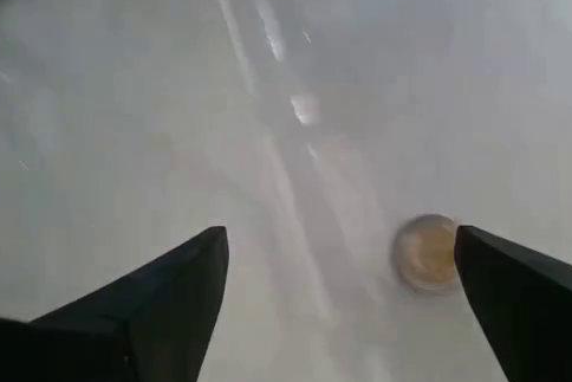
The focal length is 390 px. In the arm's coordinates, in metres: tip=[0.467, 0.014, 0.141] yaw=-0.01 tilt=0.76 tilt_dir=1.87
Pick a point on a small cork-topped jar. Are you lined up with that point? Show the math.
Small cork-topped jar: at (424, 239)
Spot straight below the gripper: (387, 283)
Error right in the picture ≈ 0.025 m
Error up in the picture ≈ 0.026 m
Picture right, in the arm's axes = (cos(yaw), sin(yaw)) = (cos(-0.01), sin(-0.01)) = (1.000, -0.010)
Picture up, in the arm's axes = (-sin(yaw), cos(yaw)) = (0.010, 1.000)
Move = error right × picture right + error up × picture up = 0.025 × (1.000, -0.010) + 0.026 × (0.010, 1.000) = (0.025, 0.026) m
Goal = tip + move = (0.467, 0.014) + (0.025, 0.026) = (0.492, 0.040) m
Length of the move = √(0.025² + 0.026²) = 0.036 m
Lined up (within 0.02 m)? 0.036 ≥ 0.02, so no
